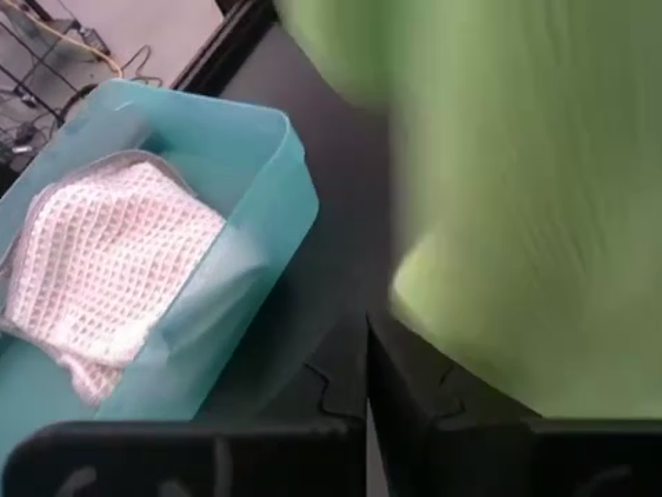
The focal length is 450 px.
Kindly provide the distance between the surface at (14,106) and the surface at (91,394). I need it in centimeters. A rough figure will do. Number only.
282
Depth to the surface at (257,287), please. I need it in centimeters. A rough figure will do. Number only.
24
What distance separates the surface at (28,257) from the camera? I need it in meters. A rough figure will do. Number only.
0.29
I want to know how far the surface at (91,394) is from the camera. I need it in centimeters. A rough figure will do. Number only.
25
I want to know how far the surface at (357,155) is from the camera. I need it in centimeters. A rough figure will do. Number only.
29
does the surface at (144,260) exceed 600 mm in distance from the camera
No
